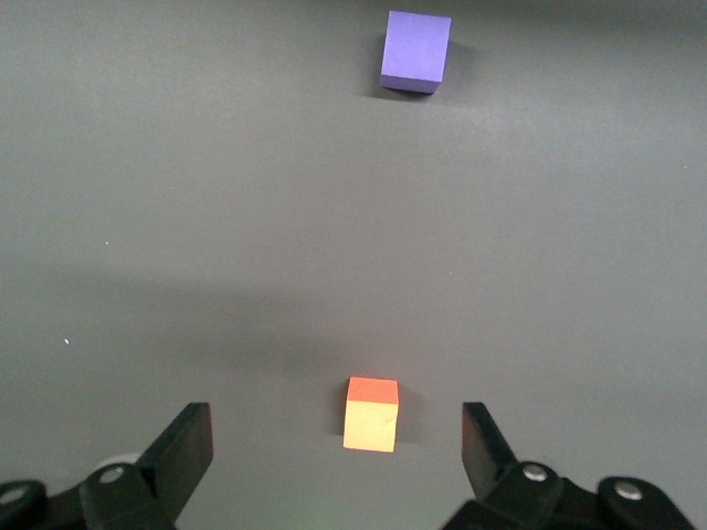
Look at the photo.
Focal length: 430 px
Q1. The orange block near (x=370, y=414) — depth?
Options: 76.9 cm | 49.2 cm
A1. 49.2 cm

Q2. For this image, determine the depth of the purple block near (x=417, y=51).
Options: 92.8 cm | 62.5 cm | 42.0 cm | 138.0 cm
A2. 42.0 cm

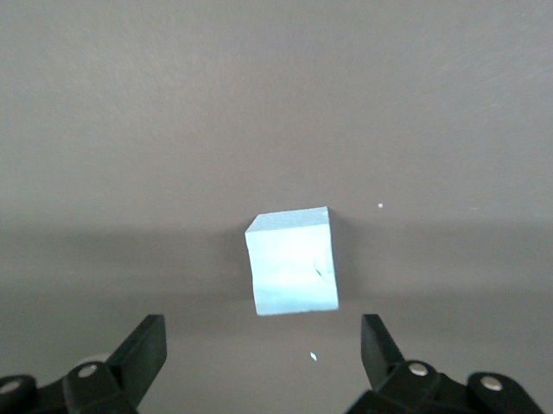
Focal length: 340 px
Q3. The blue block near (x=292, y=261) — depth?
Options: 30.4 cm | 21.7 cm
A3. 21.7 cm

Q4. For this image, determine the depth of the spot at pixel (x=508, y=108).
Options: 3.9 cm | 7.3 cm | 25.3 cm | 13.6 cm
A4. 25.3 cm

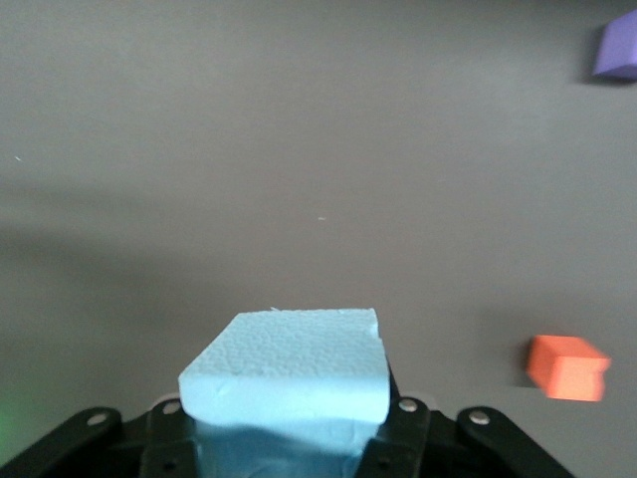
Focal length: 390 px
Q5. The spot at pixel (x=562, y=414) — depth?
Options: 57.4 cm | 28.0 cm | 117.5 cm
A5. 57.4 cm

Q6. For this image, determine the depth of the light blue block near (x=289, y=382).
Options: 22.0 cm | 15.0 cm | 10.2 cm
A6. 10.2 cm

